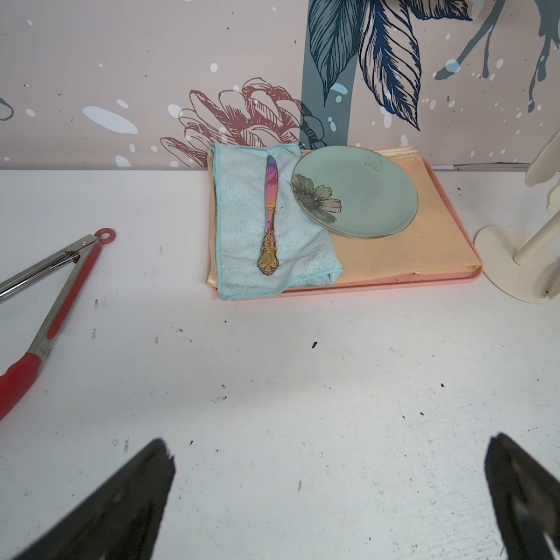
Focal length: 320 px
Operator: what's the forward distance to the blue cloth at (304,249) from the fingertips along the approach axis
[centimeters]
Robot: approximately 31 cm
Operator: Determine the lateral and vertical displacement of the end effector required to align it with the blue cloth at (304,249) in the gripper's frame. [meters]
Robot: left: 0.02 m and down: 0.07 m
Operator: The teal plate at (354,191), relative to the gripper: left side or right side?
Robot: right
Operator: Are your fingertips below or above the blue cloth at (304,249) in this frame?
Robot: below
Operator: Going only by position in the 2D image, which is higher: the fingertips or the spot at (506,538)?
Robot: the fingertips
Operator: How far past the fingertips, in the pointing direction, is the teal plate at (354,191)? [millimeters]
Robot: approximately 442 mm
